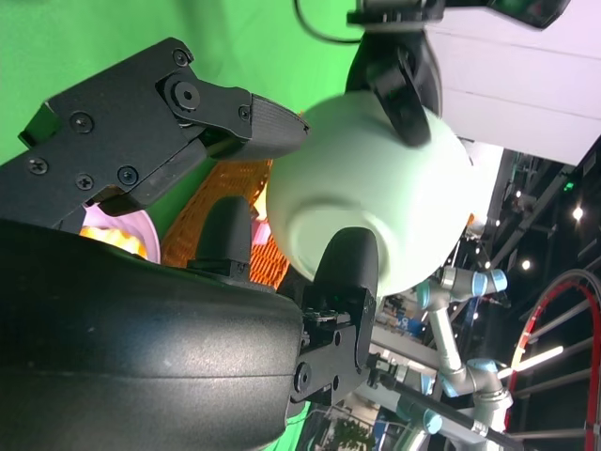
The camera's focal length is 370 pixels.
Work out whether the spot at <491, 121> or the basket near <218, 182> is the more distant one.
the spot at <491, 121>
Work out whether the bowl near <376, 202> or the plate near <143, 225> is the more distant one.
the plate
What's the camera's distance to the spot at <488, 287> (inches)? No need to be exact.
46 inches
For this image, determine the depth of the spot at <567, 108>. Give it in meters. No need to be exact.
1.99 meters
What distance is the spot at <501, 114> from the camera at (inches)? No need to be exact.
85 inches
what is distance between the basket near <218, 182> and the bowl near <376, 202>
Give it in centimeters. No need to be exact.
25 centimeters
